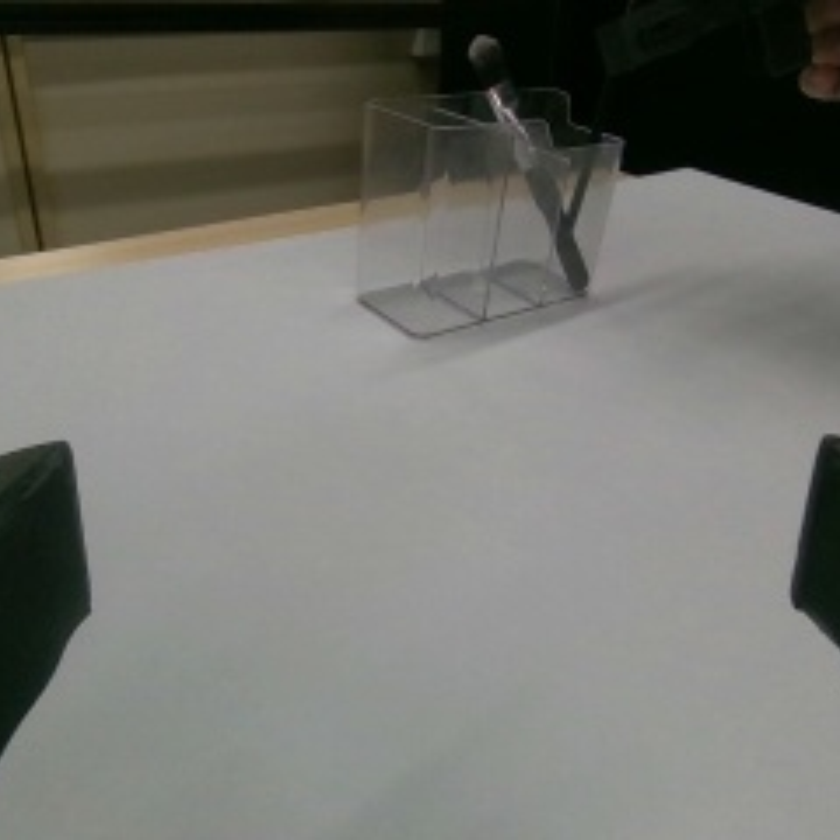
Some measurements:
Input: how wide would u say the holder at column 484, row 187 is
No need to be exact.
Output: I'd put it at 0.13 m.
